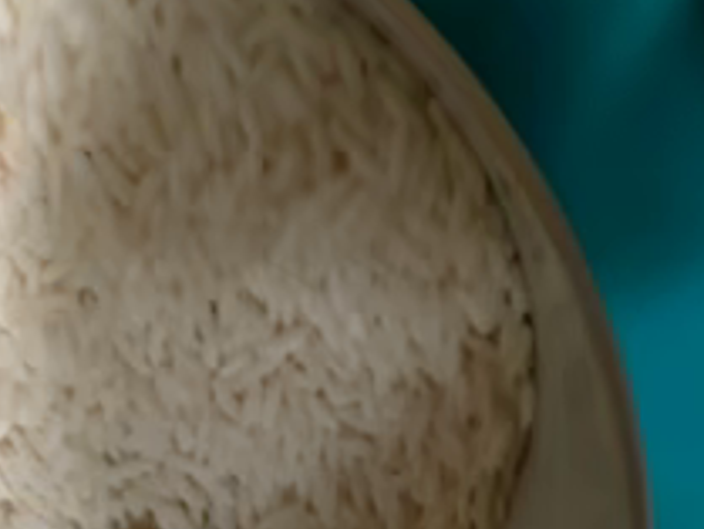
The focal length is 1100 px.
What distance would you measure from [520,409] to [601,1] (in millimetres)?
41

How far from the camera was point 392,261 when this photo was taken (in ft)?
0.352

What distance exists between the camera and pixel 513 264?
0.105 meters

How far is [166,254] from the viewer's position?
4.43 inches

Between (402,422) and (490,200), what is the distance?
0.084ft

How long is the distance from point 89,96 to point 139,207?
12 millimetres

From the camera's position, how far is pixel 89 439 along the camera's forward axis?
123mm

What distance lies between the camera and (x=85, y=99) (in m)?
0.108

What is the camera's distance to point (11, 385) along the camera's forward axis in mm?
122

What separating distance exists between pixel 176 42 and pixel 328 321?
31 millimetres

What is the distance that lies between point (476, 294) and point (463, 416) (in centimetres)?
1.3

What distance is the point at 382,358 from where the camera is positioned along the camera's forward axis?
11.1 cm

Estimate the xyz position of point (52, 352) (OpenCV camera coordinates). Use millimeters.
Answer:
(-33, 10, 120)

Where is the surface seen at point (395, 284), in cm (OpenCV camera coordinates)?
(0.4, 0.2, 10.8)

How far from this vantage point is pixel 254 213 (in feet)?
0.356

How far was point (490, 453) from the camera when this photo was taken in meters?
0.112

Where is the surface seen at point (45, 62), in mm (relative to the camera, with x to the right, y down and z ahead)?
(-29, -19, 107)

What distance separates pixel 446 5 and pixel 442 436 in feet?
0.145
